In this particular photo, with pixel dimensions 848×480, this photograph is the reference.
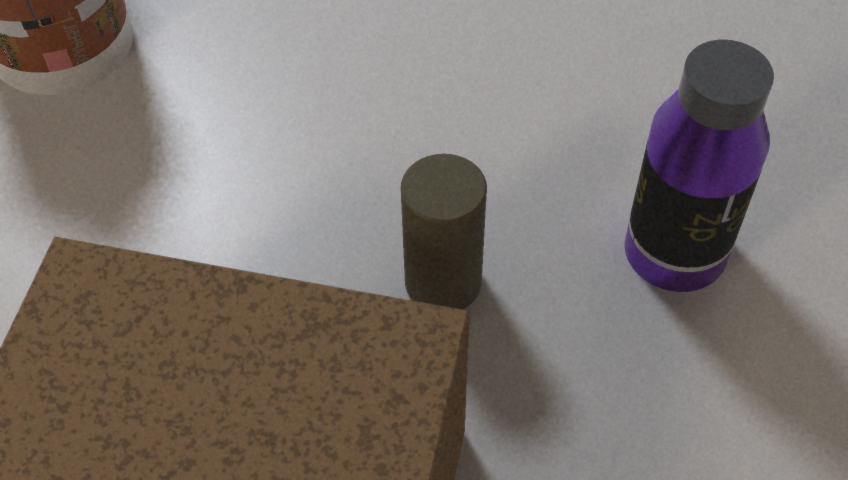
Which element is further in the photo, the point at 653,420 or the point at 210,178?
the point at 210,178

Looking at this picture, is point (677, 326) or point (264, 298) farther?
point (677, 326)

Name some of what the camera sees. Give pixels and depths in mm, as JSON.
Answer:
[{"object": "cylinder", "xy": [443, 230], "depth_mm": 415}]

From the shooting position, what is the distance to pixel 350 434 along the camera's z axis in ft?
1.105

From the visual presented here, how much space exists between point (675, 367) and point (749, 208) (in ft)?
0.283

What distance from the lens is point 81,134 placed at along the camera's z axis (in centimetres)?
51.9

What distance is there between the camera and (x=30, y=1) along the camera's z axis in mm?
486

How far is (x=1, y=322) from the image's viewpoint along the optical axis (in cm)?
46.3

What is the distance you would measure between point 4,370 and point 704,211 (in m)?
0.246

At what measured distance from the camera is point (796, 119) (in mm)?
519

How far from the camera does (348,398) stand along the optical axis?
1.126 feet

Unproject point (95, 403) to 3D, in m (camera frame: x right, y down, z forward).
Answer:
(-0.098, 0.049, 0.343)

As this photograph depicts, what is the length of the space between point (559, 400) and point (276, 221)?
14.2 centimetres

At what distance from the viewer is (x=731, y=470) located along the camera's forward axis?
424 mm

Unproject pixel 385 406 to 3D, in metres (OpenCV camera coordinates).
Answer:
(-0.011, 0.049, 0.342)

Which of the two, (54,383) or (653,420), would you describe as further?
(653,420)

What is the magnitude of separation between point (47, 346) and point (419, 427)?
11.8cm

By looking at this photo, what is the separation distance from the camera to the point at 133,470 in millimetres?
331
